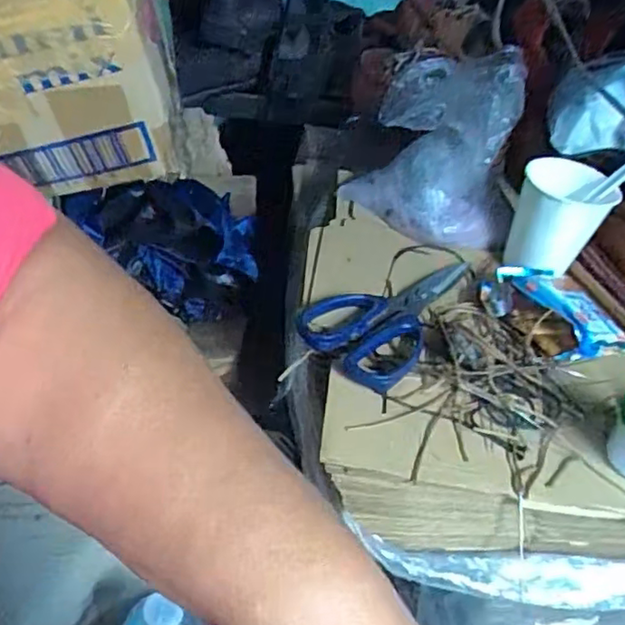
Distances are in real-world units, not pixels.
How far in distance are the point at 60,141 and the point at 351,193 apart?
0.845 ft

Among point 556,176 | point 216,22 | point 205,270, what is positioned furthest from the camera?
point 216,22

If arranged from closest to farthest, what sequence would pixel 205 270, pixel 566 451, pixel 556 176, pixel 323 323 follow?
1. pixel 566 451
2. pixel 323 323
3. pixel 556 176
4. pixel 205 270

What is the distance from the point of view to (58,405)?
198 mm

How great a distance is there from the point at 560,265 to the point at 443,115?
15.5 cm

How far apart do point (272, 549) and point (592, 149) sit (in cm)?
49.2

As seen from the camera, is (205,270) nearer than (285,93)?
Yes

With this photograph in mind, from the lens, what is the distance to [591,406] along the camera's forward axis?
42.8 cm

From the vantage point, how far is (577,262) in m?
0.52

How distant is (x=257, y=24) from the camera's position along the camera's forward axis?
0.80 m

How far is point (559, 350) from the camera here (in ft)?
1.47

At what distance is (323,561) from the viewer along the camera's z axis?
7.18 inches

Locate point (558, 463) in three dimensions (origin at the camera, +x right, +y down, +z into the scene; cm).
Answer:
(15.3, 9.4, 38.9)

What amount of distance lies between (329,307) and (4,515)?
34.6 centimetres

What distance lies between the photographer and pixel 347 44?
81.9 centimetres

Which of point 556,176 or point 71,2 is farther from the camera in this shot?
point 556,176

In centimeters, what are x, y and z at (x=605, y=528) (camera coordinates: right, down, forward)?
(17.6, 13.0, 37.6)

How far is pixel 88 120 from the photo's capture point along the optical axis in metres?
0.42

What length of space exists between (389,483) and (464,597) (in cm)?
9.0

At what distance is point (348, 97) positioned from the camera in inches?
31.81

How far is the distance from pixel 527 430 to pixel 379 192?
253 millimetres

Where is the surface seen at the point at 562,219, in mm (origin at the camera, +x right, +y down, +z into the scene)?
(190, -71, 477)

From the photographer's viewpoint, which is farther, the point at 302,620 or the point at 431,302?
the point at 431,302
